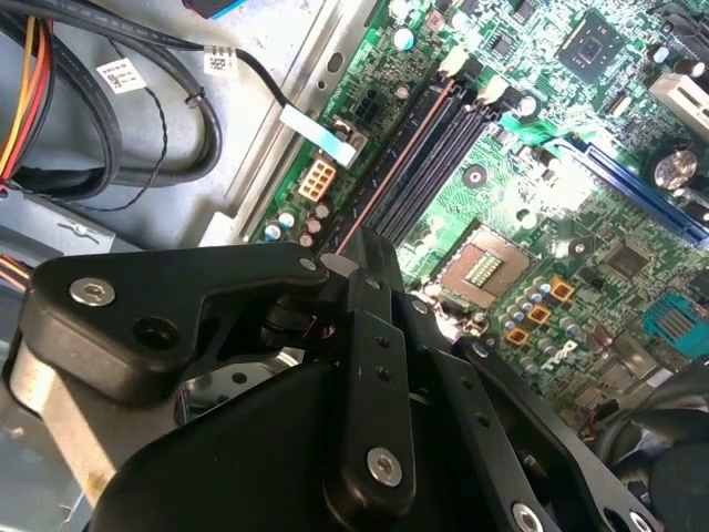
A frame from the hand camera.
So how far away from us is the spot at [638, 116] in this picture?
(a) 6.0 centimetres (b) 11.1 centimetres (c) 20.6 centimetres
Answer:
(c) 20.6 centimetres
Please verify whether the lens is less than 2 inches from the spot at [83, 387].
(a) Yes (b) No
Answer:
(b) No
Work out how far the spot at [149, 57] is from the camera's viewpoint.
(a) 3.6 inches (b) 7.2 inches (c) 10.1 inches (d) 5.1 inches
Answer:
(b) 7.2 inches
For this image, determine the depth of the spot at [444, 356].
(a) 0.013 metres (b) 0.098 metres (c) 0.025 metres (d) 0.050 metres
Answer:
(b) 0.098 metres
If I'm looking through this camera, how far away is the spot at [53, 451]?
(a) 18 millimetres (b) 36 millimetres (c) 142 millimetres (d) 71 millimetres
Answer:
(d) 71 millimetres
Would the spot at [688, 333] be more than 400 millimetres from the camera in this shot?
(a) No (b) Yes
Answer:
(a) No
